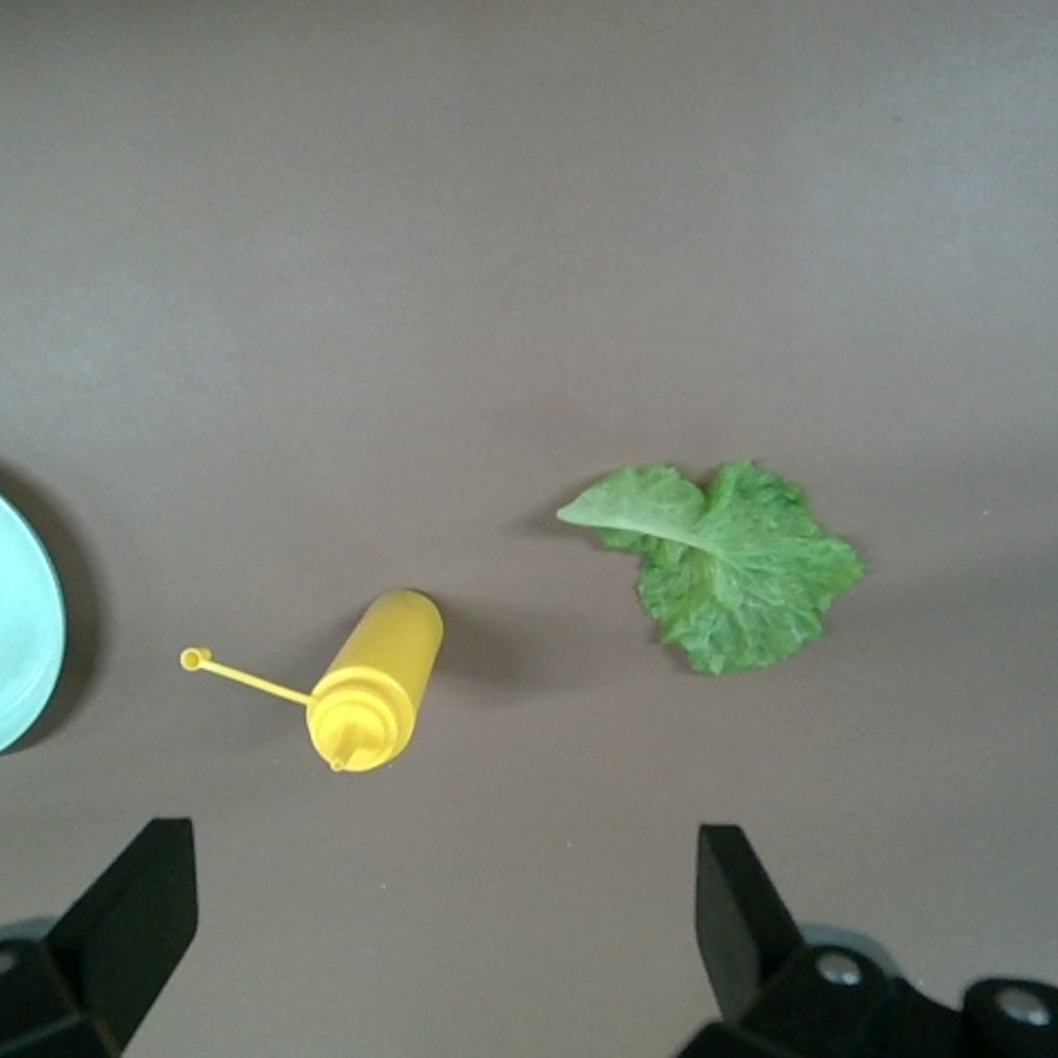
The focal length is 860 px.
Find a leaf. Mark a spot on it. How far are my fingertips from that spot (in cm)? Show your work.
Where the fingertips would meet: at (453, 843), depth ~ 16.4 cm
Leaf: at (741, 574), depth ~ 47.6 cm
Ahead = object depth - fingertip depth = 47.6 - 16.4 = 31.2 cm
Right of the fingertips ~ 14.0 cm
Down from the fingertips ~ -3.7 cm
Total distance = sqrt(ahead**2 + right**2 + down**2) = sqrt(31.2**2 + 14.0**2 + (-3.7)**2) = 34.4 cm
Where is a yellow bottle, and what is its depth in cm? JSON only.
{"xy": [364, 704], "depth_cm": 36.4}
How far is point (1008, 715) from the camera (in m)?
0.504
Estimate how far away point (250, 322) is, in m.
0.480
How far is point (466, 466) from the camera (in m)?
0.490
